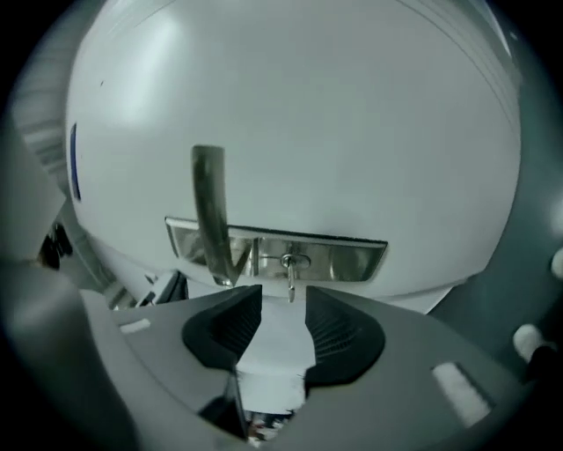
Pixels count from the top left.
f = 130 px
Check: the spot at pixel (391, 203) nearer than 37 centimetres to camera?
Yep.

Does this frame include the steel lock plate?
Yep.

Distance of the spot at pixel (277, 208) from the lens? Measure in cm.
16.0 centimetres.

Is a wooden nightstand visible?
Nope.

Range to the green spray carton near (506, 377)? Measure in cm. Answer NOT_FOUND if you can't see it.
NOT_FOUND

